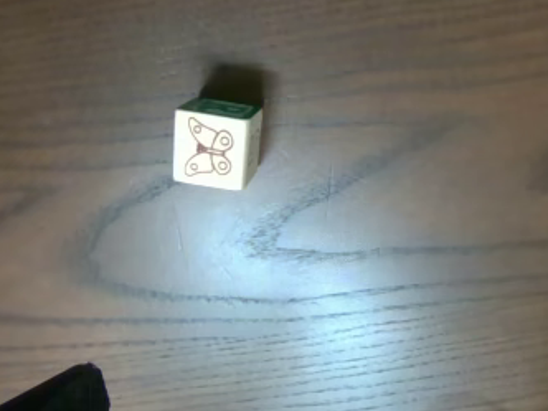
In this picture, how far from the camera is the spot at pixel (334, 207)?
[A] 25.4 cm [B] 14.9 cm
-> [A] 25.4 cm
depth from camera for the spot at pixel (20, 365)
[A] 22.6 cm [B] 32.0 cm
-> [B] 32.0 cm
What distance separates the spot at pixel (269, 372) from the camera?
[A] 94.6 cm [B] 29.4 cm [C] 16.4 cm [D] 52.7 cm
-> [B] 29.4 cm
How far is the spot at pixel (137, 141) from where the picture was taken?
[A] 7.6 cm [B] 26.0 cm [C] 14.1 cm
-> [B] 26.0 cm
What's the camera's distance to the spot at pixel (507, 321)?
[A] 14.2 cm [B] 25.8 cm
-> [B] 25.8 cm
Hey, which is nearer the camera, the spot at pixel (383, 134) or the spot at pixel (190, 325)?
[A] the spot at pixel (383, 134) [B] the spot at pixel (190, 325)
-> [A] the spot at pixel (383, 134)
